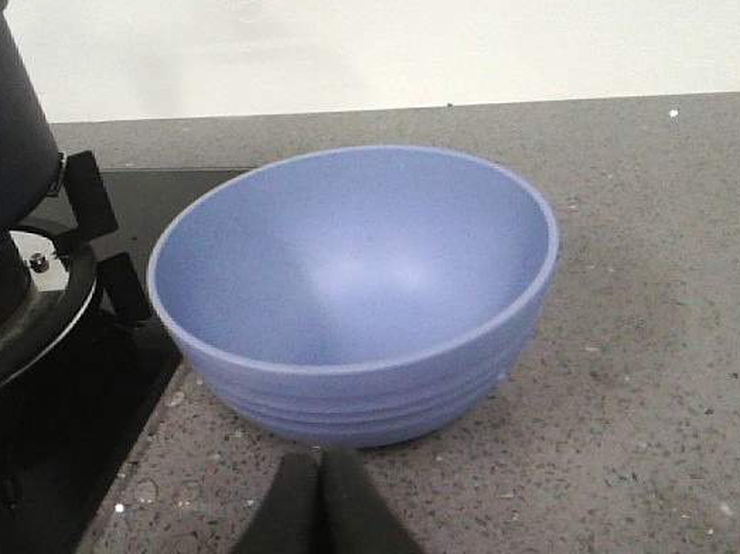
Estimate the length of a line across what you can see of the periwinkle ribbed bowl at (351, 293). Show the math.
Physical span ≈ 13.0 cm
Opposite edges: (150, 296), (542, 296)
Apparent span = 542 - 150 = 392 px
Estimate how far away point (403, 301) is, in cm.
31.3
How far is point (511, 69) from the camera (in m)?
0.51
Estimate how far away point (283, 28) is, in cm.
52.6
